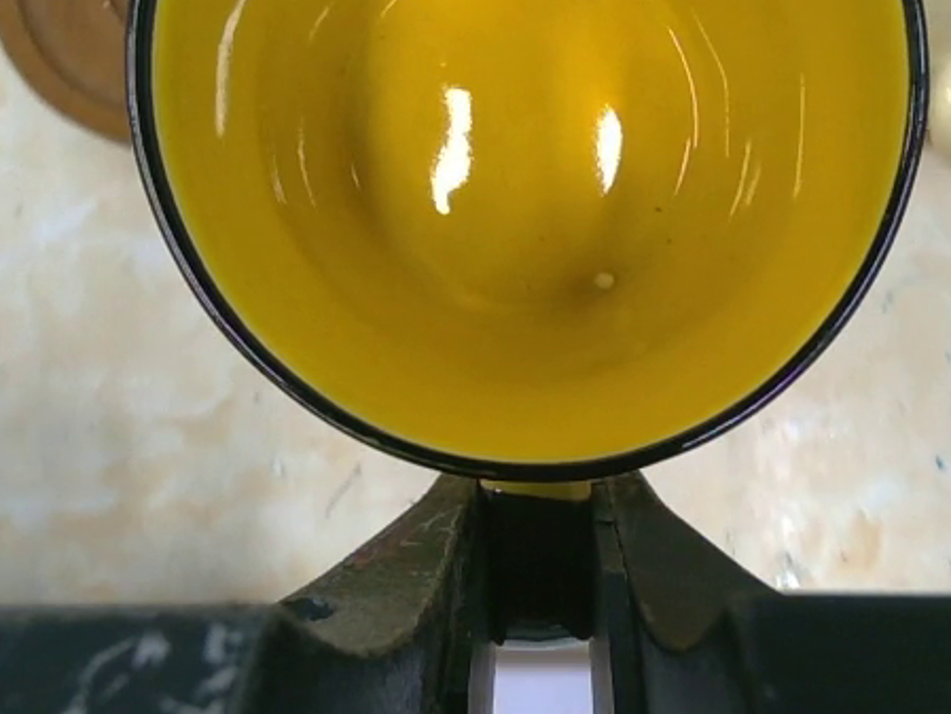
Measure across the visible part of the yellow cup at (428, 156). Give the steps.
Real span ≈ 8.7 cm
Endpoints: (138, 156), (918, 156)
Apparent span = 918 - 138 = 780 px
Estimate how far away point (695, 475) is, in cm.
26.8
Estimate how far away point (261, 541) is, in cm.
26.1
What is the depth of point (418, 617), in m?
0.07
